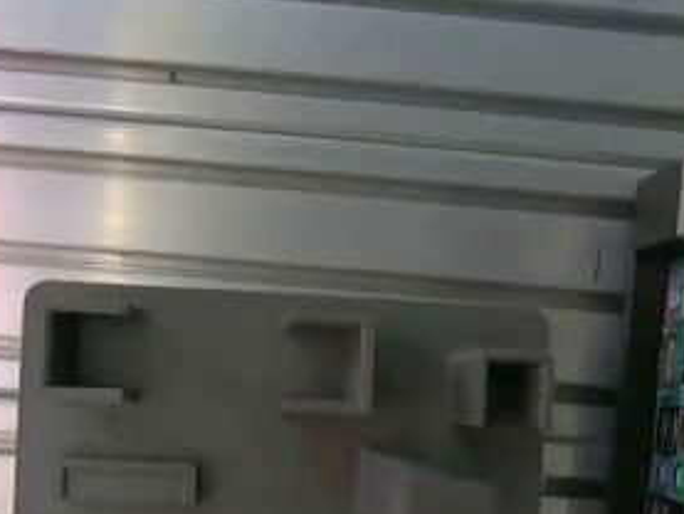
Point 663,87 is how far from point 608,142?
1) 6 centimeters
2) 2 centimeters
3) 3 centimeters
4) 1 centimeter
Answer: 3)
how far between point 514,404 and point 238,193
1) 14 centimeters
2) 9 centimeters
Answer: 1)
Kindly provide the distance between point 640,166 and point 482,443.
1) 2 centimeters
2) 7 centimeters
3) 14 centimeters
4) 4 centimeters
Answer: 3)
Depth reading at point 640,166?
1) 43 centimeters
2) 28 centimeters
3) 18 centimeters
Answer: 1)
